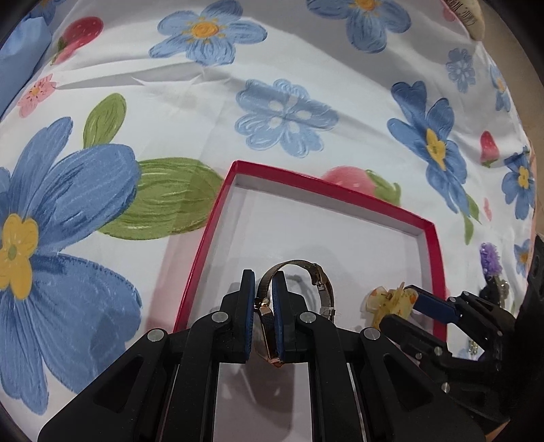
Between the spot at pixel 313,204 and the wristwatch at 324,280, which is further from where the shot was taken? The spot at pixel 313,204.
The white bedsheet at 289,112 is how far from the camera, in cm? Approx. 20.1 cm.
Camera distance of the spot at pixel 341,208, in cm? Approx. 17.6 cm.
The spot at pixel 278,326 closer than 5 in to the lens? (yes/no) Yes.
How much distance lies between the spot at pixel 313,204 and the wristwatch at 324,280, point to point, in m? Approx. 0.070 m.
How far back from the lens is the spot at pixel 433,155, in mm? Approx. 268 mm.
